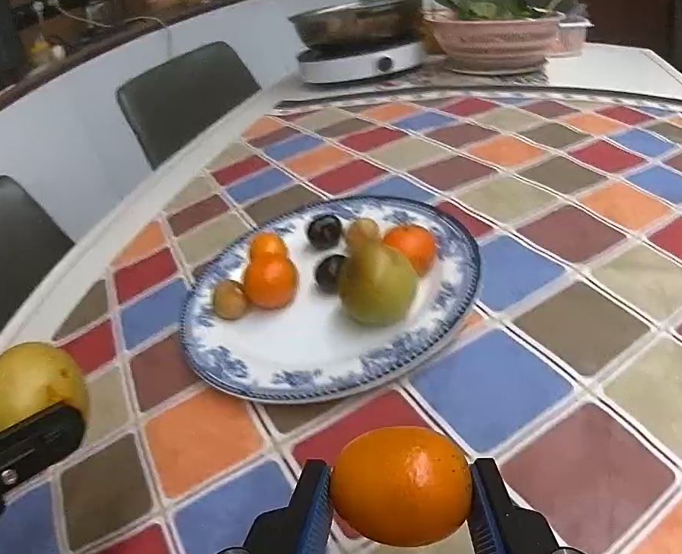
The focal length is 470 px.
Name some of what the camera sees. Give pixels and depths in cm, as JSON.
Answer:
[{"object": "blue-and-white plate", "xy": [309, 365], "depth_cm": 27.8}, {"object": "yellow pear", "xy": [30, 383], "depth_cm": 13.8}, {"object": "green pear", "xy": [376, 284], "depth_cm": 27.0}]

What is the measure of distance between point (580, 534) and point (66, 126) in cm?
126.6

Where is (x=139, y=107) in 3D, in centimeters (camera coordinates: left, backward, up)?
(41.5, -85.8, 35.5)

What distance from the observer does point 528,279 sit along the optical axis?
0.992 ft

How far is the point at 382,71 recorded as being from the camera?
76.8 cm

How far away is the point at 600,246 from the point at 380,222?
0.176 m

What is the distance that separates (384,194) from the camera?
17.27 inches

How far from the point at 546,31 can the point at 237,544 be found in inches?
31.33

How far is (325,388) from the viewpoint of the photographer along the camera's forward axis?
0.250 metres

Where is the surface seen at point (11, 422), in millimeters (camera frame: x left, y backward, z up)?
(121, -132, -46)

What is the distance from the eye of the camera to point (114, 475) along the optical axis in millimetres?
250

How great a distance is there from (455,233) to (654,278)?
0.151 m

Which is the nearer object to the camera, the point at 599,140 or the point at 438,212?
the point at 438,212

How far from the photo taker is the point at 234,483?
229mm

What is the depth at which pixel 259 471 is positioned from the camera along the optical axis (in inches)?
9.11

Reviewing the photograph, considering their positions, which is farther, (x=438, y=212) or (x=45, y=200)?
(x=45, y=200)

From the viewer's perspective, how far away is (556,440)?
20.4 centimetres

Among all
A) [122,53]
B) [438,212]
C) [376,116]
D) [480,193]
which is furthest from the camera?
[122,53]
